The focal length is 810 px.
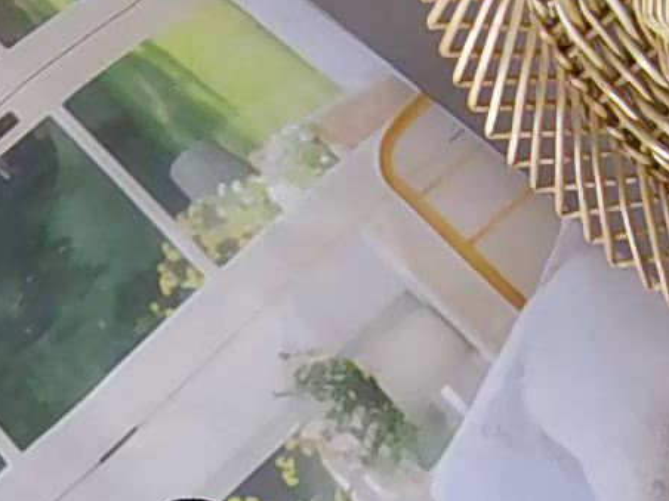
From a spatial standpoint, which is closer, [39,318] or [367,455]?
[367,455]

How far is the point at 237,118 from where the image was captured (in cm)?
67.5

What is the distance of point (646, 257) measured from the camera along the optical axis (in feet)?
1.263

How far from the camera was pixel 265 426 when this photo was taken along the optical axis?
0.578m

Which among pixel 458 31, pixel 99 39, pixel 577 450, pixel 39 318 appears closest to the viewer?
pixel 458 31

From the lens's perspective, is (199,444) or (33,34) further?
(33,34)

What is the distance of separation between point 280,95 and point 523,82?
339 mm

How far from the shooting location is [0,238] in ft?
2.123

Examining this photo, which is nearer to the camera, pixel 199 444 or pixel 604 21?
pixel 604 21

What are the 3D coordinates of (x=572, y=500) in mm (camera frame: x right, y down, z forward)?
(157, 168, 546)

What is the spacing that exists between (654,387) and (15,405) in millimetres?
459

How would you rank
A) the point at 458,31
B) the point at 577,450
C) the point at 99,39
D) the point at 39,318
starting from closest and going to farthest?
the point at 458,31 → the point at 577,450 → the point at 39,318 → the point at 99,39

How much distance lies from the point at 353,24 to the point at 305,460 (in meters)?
0.346

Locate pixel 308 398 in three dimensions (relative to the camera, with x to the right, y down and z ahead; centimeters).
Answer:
(-2.0, 10.8, 58.0)

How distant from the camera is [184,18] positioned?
738 millimetres

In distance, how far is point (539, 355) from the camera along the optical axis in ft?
1.893

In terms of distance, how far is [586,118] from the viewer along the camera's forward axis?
385mm

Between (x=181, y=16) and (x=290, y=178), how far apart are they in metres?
0.206

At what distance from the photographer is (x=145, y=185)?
65.5 cm

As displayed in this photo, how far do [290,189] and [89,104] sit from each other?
203 millimetres

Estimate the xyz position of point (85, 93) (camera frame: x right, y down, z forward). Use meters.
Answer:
(-0.218, -0.135, 0.706)

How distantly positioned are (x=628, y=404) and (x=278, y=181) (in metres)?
0.298

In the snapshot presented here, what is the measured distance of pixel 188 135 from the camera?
0.672m
